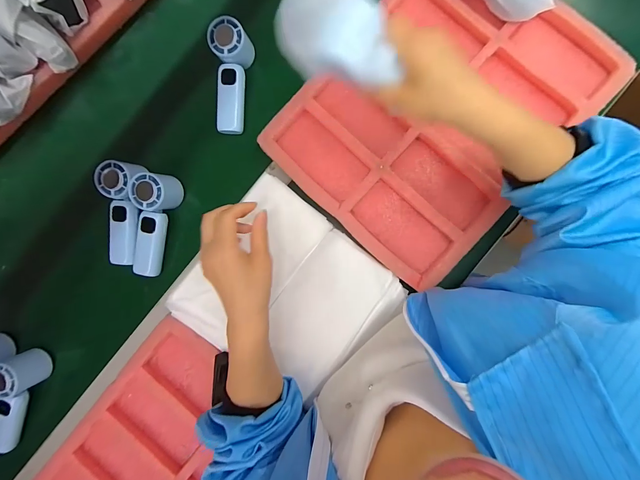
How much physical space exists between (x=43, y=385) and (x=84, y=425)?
103 millimetres

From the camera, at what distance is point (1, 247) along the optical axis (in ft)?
2.04

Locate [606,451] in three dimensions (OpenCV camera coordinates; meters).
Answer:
(0.136, 0.100, 0.144)

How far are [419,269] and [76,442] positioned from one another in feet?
1.85

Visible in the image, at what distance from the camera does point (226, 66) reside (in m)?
0.45

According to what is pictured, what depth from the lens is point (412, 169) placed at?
439 mm

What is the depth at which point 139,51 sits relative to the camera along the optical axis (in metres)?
0.56

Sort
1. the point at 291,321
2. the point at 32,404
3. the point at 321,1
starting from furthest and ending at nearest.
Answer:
the point at 32,404 > the point at 291,321 > the point at 321,1

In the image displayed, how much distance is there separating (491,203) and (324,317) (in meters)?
0.28

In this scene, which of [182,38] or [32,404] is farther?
[182,38]

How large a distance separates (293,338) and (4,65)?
0.60m

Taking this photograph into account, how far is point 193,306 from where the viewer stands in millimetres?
441

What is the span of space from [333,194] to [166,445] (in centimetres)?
43.9

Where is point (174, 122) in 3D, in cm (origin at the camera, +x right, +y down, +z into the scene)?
(-24.0, -19.3, 50.2)

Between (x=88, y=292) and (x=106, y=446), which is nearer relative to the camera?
(x=106, y=446)

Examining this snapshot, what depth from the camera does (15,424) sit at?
1.525 feet

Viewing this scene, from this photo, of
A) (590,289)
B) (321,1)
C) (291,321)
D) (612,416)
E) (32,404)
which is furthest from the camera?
(32,404)

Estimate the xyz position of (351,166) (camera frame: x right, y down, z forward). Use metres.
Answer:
(0.045, -0.106, 0.436)

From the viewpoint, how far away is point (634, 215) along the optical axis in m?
0.28

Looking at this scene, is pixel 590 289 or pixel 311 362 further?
pixel 311 362

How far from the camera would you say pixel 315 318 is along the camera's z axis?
16.73 inches

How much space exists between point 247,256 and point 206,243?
4.9 centimetres

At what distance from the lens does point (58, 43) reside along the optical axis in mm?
449
